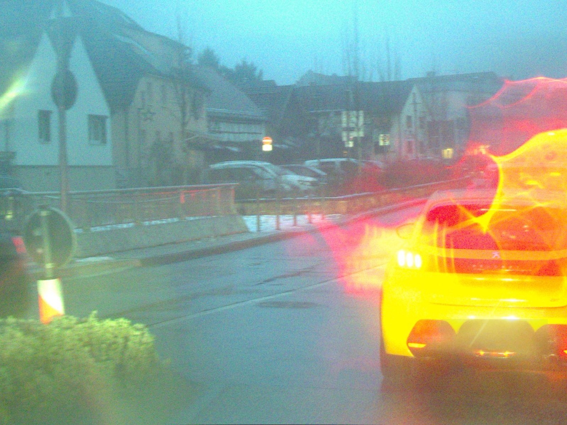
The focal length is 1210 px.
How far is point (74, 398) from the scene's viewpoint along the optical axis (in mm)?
7981

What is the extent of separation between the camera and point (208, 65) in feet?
123

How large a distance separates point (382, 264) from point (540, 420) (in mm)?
1573

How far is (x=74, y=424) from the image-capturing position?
783 centimetres

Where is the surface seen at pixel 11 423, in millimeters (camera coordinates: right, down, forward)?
(-1637, 1266, 7300)

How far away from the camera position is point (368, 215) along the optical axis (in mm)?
34547

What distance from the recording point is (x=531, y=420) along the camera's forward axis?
7.99m

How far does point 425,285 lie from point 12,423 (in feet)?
9.66

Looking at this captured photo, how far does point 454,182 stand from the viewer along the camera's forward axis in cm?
836

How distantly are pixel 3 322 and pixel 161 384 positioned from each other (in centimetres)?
117

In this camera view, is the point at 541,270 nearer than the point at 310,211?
Yes

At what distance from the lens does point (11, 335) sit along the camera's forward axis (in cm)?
813

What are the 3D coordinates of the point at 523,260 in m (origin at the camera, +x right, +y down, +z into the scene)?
(1.63, 0.32, 8.26)

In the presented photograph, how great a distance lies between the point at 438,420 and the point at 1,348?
9.32 feet

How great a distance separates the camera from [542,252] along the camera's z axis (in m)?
8.33

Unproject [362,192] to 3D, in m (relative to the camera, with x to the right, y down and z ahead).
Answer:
(2.39, -0.61, 36.79)

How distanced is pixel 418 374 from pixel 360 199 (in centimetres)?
2687

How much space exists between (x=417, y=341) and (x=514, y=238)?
0.97 meters

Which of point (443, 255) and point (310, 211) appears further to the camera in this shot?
point (310, 211)

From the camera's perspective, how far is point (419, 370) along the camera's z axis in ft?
27.4

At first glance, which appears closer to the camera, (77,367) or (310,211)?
(77,367)
